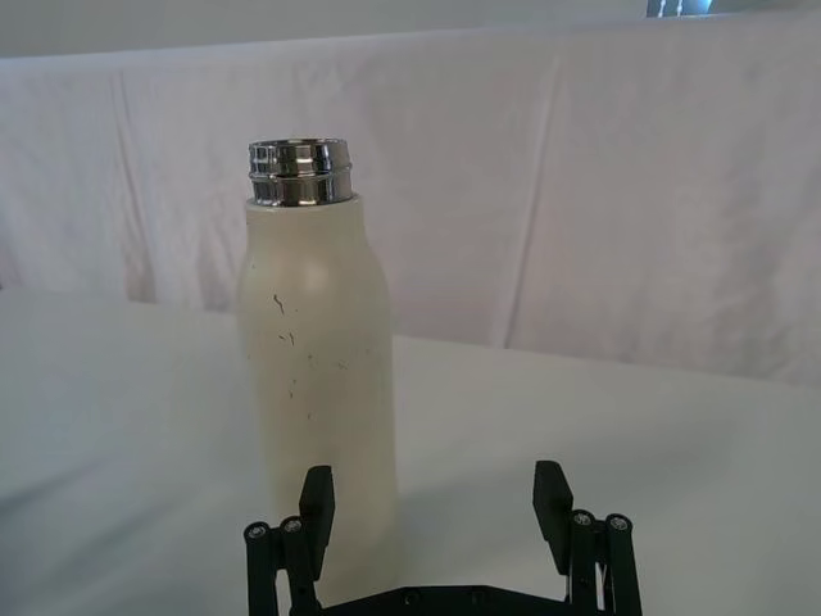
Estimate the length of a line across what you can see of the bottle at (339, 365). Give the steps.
Physical span ≈ 5.7 cm
Opposite edges: (253, 380), (390, 357)
Apparent span = √((390 - 253)² + (380 - 357)²) = 139 px
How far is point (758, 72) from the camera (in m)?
0.425
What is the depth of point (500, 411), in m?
0.426
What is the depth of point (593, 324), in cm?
54.5
